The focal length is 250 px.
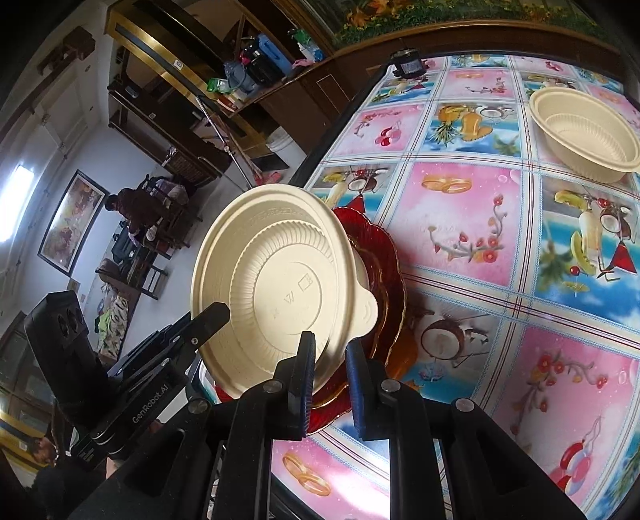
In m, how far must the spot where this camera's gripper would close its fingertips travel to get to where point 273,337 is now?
0.064

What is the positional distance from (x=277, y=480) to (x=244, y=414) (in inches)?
7.11

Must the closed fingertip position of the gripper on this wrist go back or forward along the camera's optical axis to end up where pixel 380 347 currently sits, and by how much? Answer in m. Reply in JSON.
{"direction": "forward", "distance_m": 0.024}

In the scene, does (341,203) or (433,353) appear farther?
(341,203)

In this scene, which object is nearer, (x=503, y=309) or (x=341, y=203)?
(x=503, y=309)

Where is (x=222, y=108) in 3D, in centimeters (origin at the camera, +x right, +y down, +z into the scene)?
(-83.9, -134.3, 151.6)

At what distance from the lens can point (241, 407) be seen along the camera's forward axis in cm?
6.6

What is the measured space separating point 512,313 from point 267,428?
17.0 cm

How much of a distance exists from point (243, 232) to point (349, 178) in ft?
0.589

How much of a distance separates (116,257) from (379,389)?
4.921 meters

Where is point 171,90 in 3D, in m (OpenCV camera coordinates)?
(-2.799, -3.354, 2.817)

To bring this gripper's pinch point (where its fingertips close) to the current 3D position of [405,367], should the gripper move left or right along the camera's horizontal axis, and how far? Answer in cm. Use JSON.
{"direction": "right", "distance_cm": 5.8}

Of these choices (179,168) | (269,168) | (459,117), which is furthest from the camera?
(179,168)

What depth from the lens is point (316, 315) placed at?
160mm

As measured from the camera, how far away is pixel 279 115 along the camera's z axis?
140.2 centimetres

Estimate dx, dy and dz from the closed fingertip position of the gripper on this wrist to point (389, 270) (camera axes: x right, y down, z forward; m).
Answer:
(0.041, -0.040, 0.035)

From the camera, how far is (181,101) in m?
2.982

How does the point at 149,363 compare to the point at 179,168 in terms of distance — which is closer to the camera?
the point at 149,363

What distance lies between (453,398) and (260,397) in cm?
13.4

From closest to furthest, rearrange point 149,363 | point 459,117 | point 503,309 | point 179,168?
point 149,363 → point 503,309 → point 459,117 → point 179,168

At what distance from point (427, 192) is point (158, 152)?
4.939 m

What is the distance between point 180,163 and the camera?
3154mm

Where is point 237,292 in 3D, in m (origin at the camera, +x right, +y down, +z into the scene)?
(-0.073, 0.014, 0.192)

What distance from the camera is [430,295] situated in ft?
0.594

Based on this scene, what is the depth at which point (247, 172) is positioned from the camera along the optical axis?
2.207 metres

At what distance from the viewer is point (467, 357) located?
0.145m

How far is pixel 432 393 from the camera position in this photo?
0.147 meters
